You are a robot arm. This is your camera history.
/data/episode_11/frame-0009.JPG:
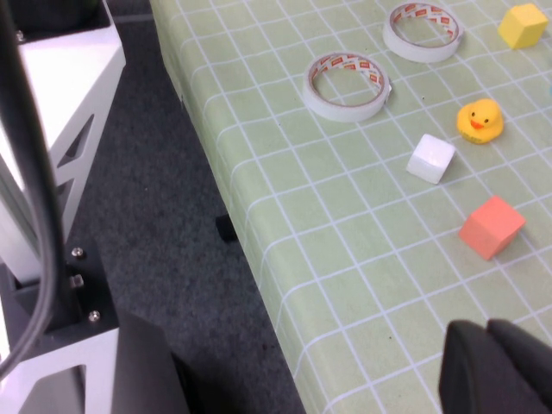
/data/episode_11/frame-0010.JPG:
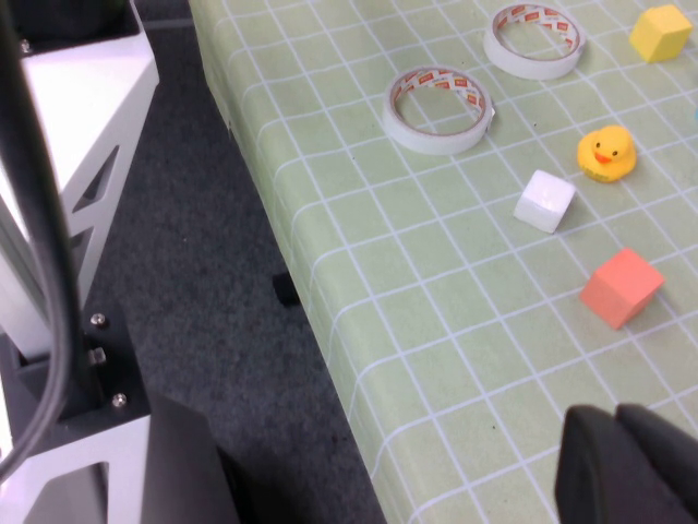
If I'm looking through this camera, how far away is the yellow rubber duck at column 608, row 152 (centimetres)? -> roughly 52.9 cm
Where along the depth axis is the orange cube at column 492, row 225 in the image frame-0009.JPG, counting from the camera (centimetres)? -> roughly 45.8 cm
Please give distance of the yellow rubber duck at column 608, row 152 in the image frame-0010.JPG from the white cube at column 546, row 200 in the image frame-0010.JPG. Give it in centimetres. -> roughly 7.2 cm
